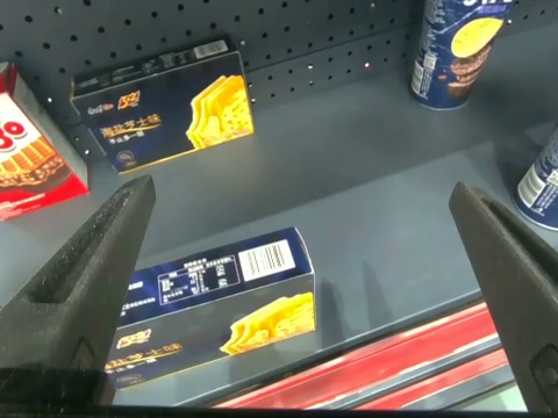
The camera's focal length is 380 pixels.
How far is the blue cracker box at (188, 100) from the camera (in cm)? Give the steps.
Physical size ≈ 15.6 cm
Endpoints: (89, 127), (245, 86)
Apparent size = √((245 − 89)² + (127 − 86)²) = 161 px
Depth = focal length × physical size ÷ apparent size = 380 × 15.6 ÷ 161 = 36.8 cm
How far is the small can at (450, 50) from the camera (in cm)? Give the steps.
Physical size ≈ 6.7 cm
Endpoints: (420, 44), (486, 57)
Apparent size = √((486 − 420)² + (57 − 44)²) = 67 px
Depth = focal length × physical size ÷ apparent size = 380 × 6.7 ÷ 67 = 38.0 cm
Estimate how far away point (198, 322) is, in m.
0.223
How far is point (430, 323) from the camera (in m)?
0.297
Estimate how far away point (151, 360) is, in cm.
25.4
